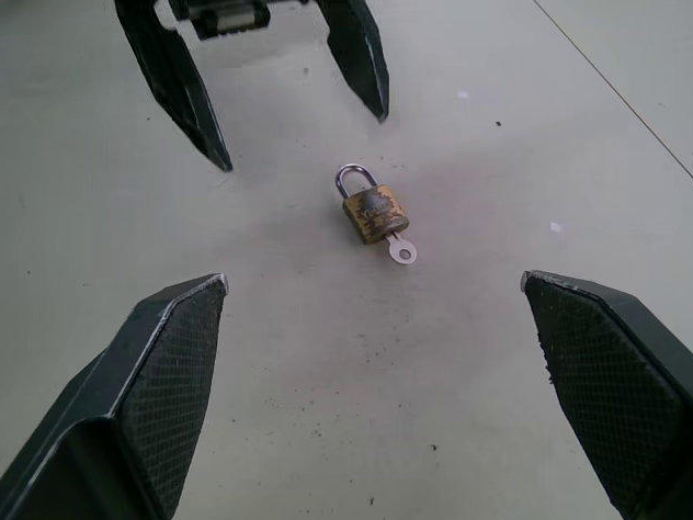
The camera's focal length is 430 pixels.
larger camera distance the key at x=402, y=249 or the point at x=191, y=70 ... the key at x=402, y=249
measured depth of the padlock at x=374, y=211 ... 8 in
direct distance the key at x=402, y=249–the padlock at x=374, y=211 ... 1 in
